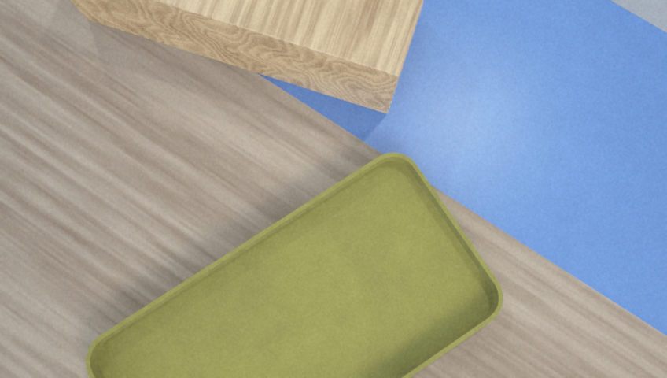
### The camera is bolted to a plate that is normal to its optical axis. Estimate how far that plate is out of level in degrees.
11°

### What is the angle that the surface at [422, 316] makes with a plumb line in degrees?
90°

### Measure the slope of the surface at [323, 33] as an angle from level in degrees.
0°

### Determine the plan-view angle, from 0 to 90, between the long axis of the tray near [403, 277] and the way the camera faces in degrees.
57°

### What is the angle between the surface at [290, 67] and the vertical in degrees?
0°

